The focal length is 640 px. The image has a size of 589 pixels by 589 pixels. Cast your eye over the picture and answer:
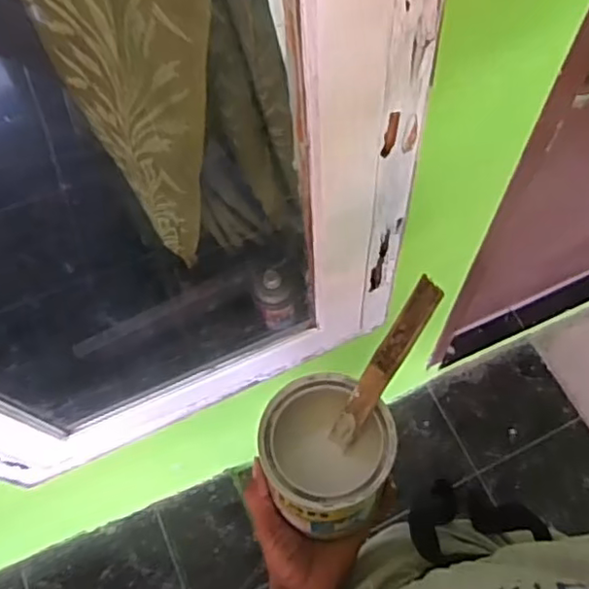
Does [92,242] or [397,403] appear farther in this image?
[92,242]

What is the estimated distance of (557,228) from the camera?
1.503 meters

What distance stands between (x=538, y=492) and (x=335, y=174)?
1.242 metres

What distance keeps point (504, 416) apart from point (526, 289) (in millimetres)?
320

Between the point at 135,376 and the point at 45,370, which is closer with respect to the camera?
the point at 45,370

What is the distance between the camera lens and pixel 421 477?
1.541 meters

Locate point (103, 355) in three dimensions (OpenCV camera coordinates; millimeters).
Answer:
(-233, 74, 791)

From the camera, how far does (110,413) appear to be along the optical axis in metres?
0.901

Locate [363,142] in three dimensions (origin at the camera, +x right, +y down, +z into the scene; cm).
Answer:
(6.0, -13.1, 54.0)

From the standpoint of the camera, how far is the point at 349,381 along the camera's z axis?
514 mm

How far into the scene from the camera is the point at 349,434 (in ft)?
1.702

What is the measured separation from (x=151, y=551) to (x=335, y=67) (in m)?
1.284

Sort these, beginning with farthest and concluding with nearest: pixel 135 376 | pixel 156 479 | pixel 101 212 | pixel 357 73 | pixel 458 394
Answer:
pixel 101 212 > pixel 458 394 > pixel 156 479 > pixel 135 376 > pixel 357 73

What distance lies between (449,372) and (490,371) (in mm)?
111

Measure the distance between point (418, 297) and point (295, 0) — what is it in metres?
0.215

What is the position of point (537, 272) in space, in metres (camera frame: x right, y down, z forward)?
(0.602, -0.054, 1.554)

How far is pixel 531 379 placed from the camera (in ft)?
5.168

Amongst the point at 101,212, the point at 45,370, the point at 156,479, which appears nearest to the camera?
the point at 45,370

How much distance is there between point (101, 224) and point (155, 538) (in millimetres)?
930

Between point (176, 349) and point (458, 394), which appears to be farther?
point (458, 394)

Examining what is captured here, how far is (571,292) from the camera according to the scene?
1.619 metres

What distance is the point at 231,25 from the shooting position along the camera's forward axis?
1.787 ft

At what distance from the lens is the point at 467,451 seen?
1.531 metres
